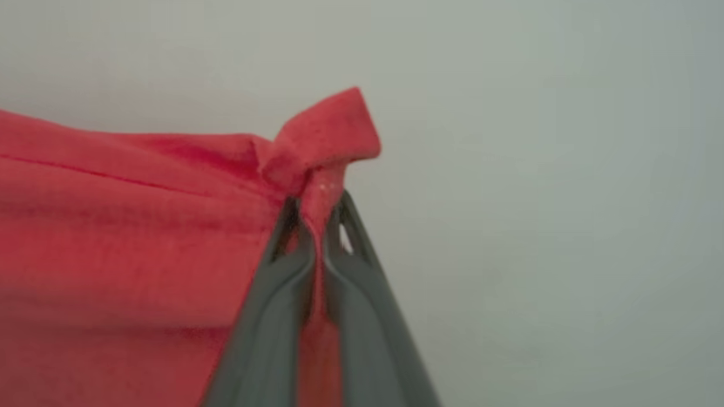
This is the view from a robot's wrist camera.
i need the depth for the surface at [441, 43]
[cm]
22.5
How far is the surface at [468, 140] to the surface at [467, 14]? [cm]
7.1
Measure the straight-line distance from the surface at [518, 173] to the surface at [551, 280]. [cm]
9.1
What's the depth of the surface at [551, 280] in this frame? [cm]
31.3
